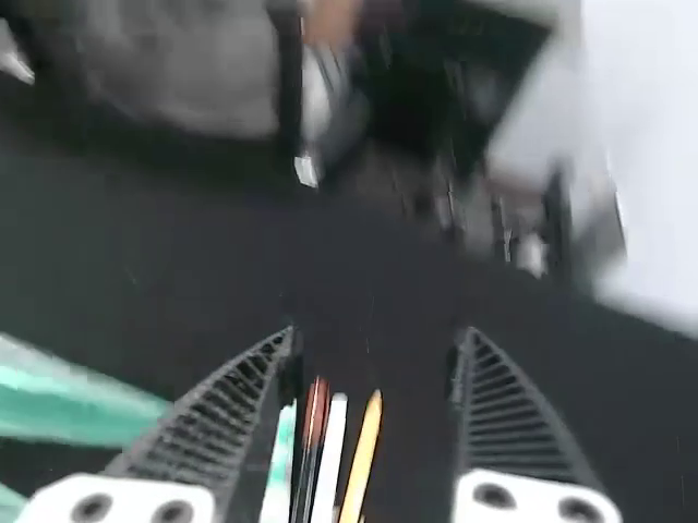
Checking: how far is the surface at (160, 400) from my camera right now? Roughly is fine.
around 32 centimeters
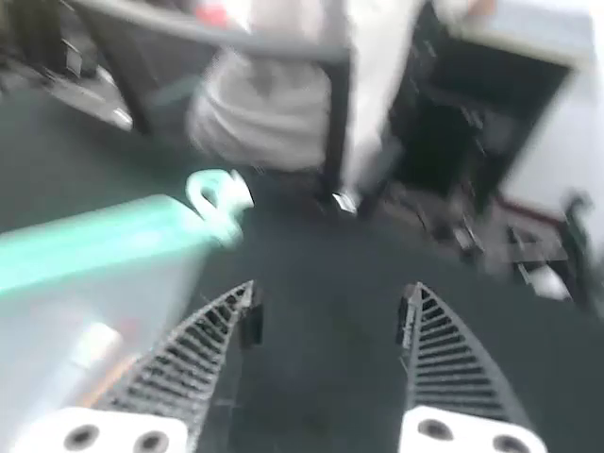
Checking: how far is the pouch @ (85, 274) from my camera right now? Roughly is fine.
around 41 centimeters
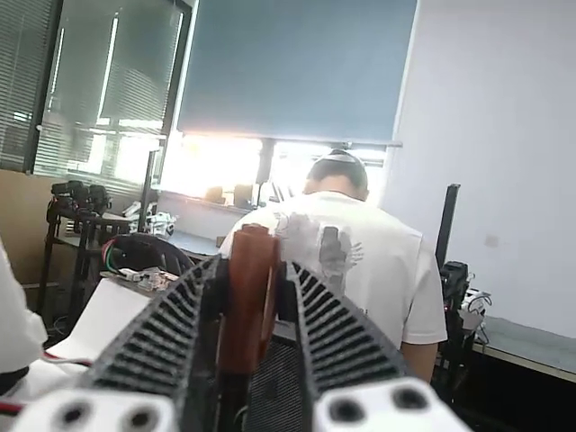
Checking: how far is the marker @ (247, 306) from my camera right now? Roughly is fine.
around 13 centimeters
